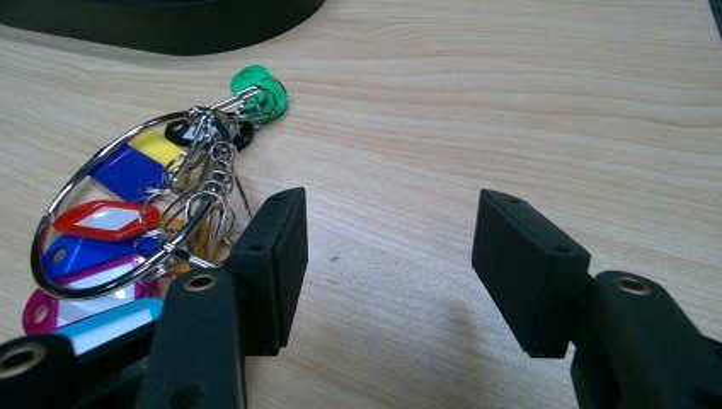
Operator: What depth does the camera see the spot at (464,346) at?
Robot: Its depth is about 0.112 m.
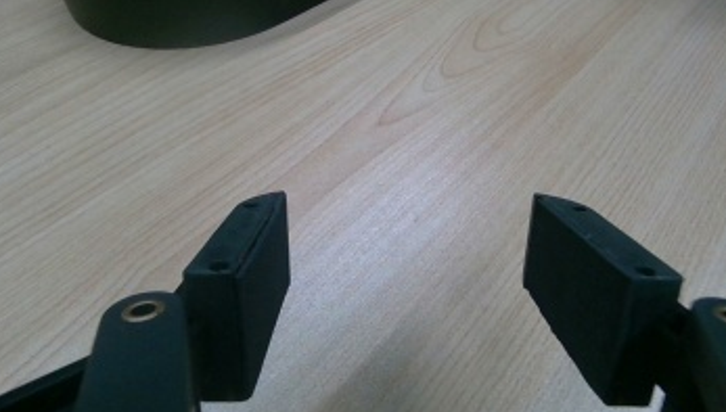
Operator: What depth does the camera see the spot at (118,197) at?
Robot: Its depth is about 0.169 m.
